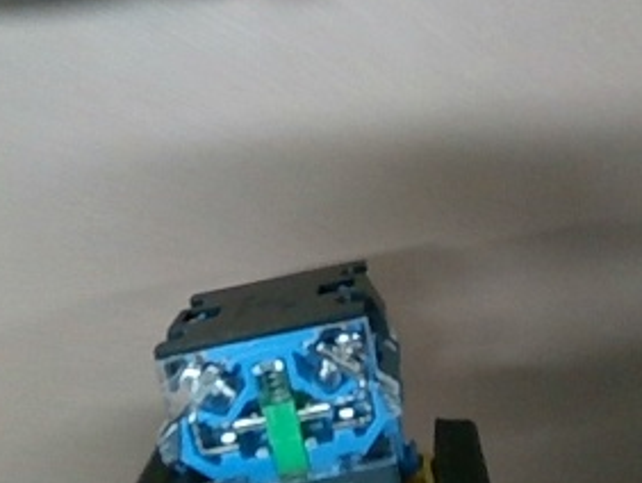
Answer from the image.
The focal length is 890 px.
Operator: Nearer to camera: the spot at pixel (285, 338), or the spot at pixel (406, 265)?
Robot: spot at pixel (285, 338)
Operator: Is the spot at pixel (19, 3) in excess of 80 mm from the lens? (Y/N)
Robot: Y
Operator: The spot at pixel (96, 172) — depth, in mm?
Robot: 197
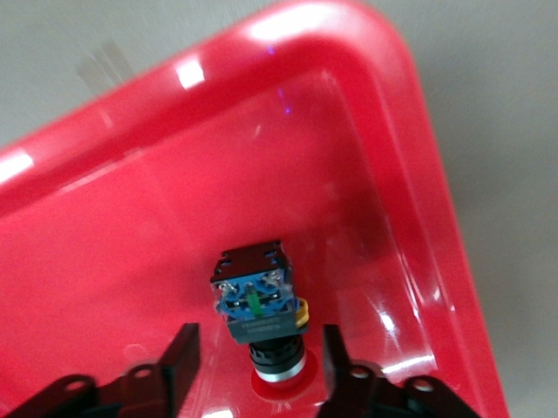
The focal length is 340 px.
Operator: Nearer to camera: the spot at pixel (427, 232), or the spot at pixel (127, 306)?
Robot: spot at pixel (427, 232)
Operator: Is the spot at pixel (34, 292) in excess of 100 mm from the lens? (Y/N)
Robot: Y
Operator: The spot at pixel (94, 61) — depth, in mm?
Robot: 145
